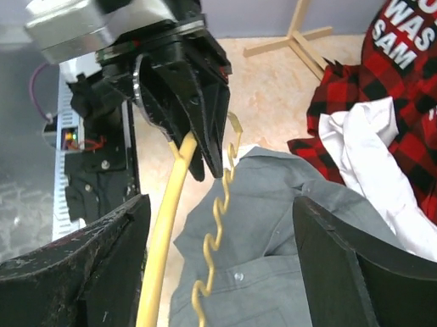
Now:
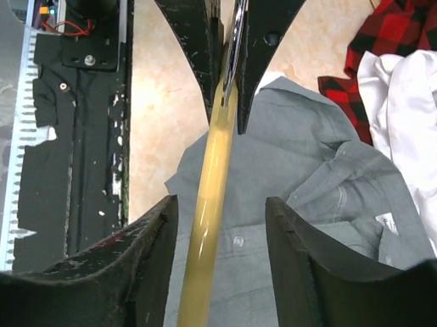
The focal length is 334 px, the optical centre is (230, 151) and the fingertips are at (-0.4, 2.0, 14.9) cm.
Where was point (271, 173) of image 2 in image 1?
[256, 218]
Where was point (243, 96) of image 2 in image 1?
[201, 146]
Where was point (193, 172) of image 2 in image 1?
[194, 228]
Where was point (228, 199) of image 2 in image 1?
[225, 244]
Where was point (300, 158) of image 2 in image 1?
[278, 203]
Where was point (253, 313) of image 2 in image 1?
out of view
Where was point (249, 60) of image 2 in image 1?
[192, 118]
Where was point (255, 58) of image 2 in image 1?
[194, 115]
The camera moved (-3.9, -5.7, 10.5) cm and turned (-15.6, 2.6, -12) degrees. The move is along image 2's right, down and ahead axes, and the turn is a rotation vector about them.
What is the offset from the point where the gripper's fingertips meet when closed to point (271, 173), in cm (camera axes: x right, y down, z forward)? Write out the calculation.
Same point in image 1: (256, 218)
Lens distortion: small
Without the rotation = (256, 218) rotated by (15.6, -2.6, 12) degrees = (236, 129)
Disparity in y = 129 − 173 = -44 px
Pixels from centre = 129 − 151 = -22 px
Depth = (focal length × move down − pixels from centre × move ahead) ÷ disparity = (334 × (-5.7) − (-22) × 10.5) ÷ (-44) = (-1903.8 − (-231)) ÷ (-44) = -1672.8 ÷ (-44) = 38.0 cm
Right of the camera = (x − centre x) × depth ÷ focal length = (271 − 230) × 38.0 ÷ 334 = 4.7 cm
Down from the camera = (y − centre y) × depth ÷ focal length = (173 − 151) × 38.0 ÷ 334 = 2.5 cm
From the fingertips = (right, down, depth) − fingertips = (4.7, 2.5, 38.0) − (-0.4, 2.0, 14.9) = (5.1, 0.5, 23.1) cm
Is that point where the fingertips would close? no
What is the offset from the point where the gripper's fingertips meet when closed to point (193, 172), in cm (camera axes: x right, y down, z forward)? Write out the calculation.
Same point in image 1: (194, 228)
Lens distortion: small
Without the rotation = (194, 228) rotated by (15.6, -2.6, 12) degrees = (174, 126)
Disparity in y = 126 − 172 = -46 px
Pixels from centre = 126 − 151 = -25 px
Depth = (focal length × move down − pixels from centre × move ahead) ÷ disparity = (334 × (-5.7) − (-25) × 10.5) ÷ (-46) = (-1903.8 − (-262.5)) ÷ (-46) = -1641.3 ÷ (-46) = 35.7 cm
Right of the camera = (x − centre x) × depth ÷ focal length = (193 − 230) × 35.7 ÷ 334 = -4.0 cm
Down from the camera = (y − centre y) × depth ÷ focal length = (172 − 151) × 35.7 ÷ 334 = 2.2 cm
From the fingertips = (right, down, depth) − fingertips = (-4.0, 2.2, 35.7) − (-0.4, 2.0, 14.9) = (-3.6, 0.2, 20.8) cm
Is that point where the fingertips would close? no
